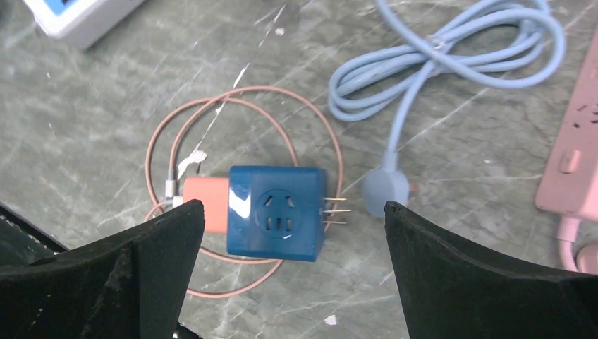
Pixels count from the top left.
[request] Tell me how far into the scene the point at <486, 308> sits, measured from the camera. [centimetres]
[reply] 6.5
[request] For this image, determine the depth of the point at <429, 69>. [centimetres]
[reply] 22.1
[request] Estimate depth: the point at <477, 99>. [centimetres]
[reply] 24.8
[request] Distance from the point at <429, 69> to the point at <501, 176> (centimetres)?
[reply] 10.7
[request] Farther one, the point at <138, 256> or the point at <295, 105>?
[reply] point at <295, 105>
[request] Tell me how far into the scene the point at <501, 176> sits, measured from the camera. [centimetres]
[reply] 24.6
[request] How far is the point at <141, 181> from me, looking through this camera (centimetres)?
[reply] 26.2
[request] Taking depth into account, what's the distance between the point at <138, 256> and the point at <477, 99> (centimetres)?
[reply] 26.1
